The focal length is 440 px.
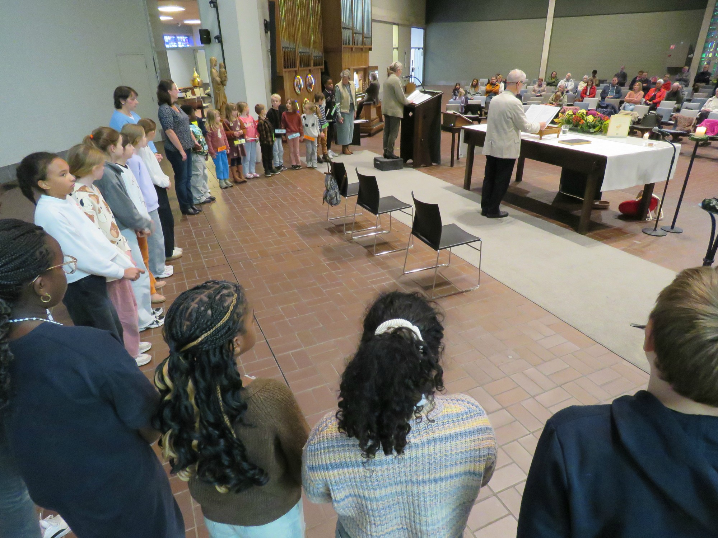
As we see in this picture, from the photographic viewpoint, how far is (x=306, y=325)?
3.64 meters

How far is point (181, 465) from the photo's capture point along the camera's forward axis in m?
1.14

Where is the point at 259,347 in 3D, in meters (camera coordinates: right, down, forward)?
(-0.77, 0.61, 3.39)

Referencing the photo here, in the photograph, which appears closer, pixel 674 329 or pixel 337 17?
pixel 674 329

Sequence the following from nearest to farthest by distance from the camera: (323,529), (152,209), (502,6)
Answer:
(323,529)
(152,209)
(502,6)

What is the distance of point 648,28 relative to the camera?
55.9 feet

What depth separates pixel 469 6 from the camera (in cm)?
2081

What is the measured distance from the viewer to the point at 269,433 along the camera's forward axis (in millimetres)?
1198

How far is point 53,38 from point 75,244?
880 centimetres

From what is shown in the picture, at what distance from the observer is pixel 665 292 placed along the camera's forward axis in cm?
86

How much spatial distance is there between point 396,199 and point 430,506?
4.28 meters

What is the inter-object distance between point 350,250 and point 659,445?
170 inches

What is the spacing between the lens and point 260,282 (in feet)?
14.2

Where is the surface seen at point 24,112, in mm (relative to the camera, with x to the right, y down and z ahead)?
(-6017, -2823, 7898)

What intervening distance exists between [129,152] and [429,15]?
74.4 feet

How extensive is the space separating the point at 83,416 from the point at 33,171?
5.11 ft

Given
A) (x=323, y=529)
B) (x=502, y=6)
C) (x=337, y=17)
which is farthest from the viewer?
(x=502, y=6)

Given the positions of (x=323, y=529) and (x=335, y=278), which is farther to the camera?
(x=335, y=278)

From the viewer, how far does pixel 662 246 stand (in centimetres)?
489

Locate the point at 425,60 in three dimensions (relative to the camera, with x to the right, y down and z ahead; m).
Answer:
(3.58, -11.17, 23.42)

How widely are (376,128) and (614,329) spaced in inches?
392

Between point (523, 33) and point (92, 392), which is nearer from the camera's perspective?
point (92, 392)

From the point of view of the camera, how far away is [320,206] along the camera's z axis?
650 cm
